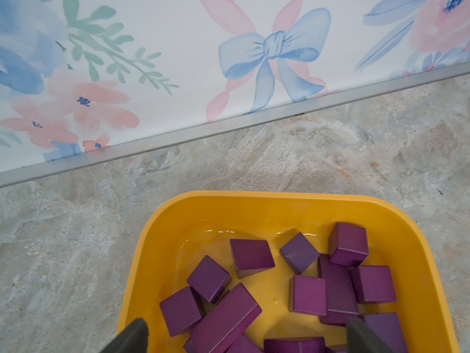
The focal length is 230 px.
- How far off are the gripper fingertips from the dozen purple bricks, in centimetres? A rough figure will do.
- 16 cm
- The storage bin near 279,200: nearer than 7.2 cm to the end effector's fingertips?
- no
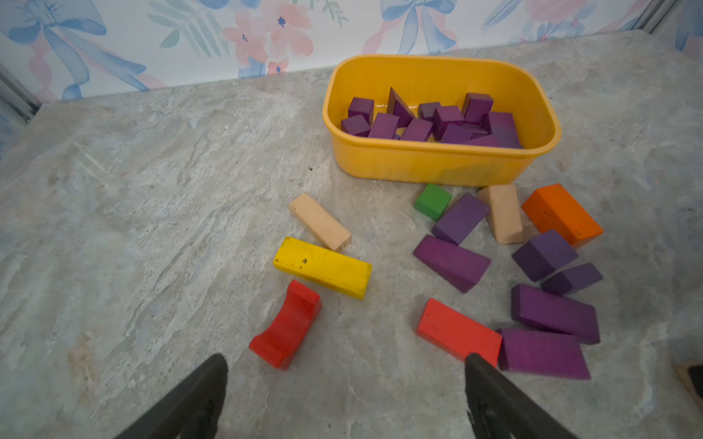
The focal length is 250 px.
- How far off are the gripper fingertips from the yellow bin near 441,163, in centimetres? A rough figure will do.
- 22 cm
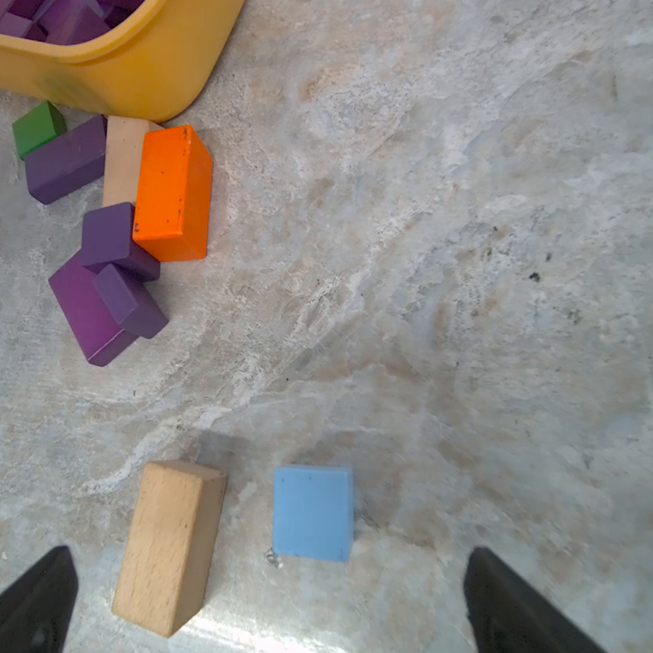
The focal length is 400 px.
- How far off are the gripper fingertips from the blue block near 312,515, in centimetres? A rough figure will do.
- 8 cm
